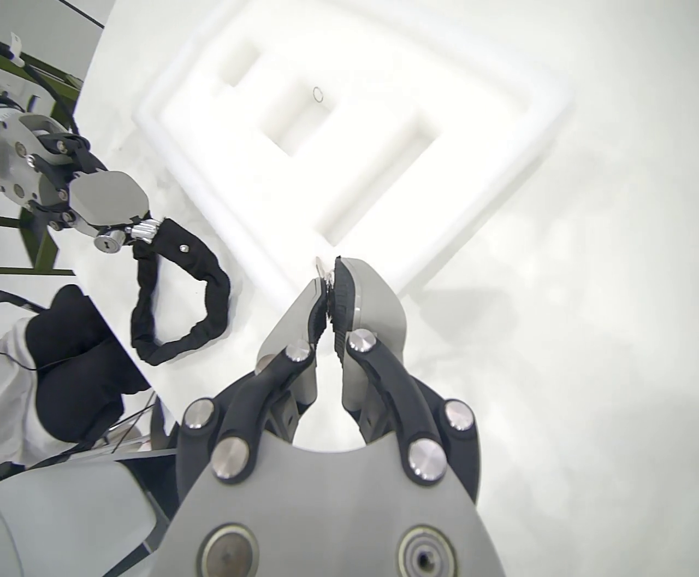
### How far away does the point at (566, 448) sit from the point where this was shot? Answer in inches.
6.4 inches

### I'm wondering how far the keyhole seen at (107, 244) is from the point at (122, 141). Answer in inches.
11.8 inches

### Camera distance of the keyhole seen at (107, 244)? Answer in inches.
7.9 inches

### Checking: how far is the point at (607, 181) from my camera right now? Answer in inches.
5.9 inches

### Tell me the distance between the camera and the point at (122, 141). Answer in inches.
15.2 inches

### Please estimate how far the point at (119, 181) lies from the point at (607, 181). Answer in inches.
14.3 inches

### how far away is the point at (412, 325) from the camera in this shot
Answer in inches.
8.2 inches

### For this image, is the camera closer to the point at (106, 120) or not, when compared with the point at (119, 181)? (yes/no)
no

